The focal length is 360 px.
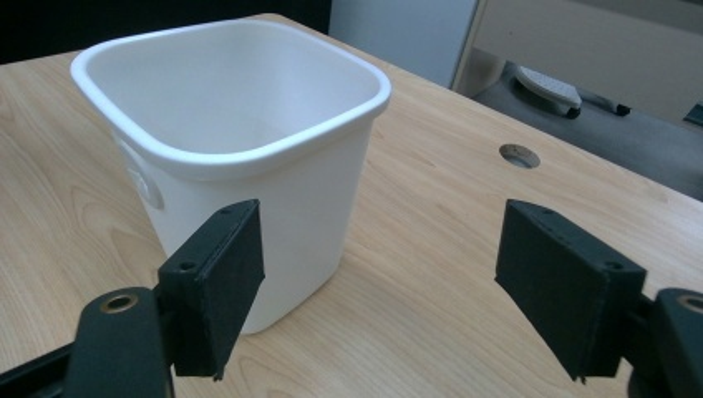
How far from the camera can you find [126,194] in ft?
1.044

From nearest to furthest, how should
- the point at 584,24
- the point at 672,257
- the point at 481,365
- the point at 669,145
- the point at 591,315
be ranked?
the point at 591,315 → the point at 481,365 → the point at 672,257 → the point at 584,24 → the point at 669,145

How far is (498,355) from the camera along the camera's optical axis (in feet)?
0.821

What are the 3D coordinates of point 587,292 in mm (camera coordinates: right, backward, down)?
(44, -67, 18)

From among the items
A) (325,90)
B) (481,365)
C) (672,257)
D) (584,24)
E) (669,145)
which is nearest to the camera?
(325,90)

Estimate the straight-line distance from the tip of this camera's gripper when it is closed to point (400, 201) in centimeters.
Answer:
24.5

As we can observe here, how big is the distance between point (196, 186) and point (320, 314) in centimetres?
15.5

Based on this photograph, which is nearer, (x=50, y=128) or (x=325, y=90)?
(x=325, y=90)

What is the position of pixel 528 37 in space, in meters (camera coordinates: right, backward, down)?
(0.684, -1.379, -0.622)

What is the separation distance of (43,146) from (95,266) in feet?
0.572

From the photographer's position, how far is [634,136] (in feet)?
5.801

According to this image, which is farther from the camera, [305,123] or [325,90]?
[305,123]

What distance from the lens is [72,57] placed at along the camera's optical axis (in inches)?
19.16

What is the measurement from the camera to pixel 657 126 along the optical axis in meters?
1.872

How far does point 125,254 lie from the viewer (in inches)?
10.78

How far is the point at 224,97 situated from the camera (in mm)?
238

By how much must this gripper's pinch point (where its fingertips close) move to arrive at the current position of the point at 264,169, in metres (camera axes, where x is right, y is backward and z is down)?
(-0.041, -0.022, -0.017)

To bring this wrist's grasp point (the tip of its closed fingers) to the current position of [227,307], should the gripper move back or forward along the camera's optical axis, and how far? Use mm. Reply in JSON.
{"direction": "back", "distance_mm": 36}

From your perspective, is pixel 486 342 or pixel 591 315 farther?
pixel 486 342

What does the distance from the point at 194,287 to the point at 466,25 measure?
166.2 cm

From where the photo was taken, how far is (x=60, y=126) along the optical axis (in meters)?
0.376

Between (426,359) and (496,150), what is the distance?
0.292 m

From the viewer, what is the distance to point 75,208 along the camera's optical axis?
301mm

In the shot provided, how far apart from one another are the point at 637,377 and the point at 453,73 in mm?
1703

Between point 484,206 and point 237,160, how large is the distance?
29.7 centimetres

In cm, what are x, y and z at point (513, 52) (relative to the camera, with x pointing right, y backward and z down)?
(65.4, -144.3, -59.0)

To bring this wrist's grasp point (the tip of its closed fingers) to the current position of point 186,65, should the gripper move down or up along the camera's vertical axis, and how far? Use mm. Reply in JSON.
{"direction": "up", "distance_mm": 85}
